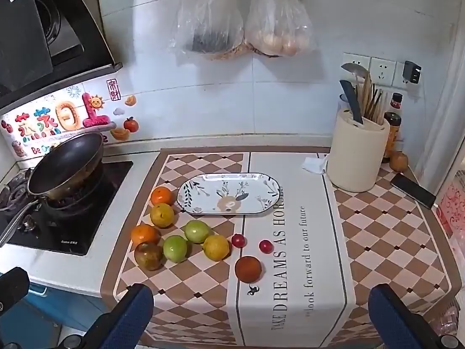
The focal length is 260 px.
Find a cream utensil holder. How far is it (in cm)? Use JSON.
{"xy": [356, 152], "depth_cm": 62.2}
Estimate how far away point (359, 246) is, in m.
0.585
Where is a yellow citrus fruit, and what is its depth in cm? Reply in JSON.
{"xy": [216, 247], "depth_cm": 54.4}
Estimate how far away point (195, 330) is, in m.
0.591
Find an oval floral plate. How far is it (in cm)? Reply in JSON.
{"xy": [231, 192], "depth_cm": 70.5}
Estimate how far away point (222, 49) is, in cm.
55.9
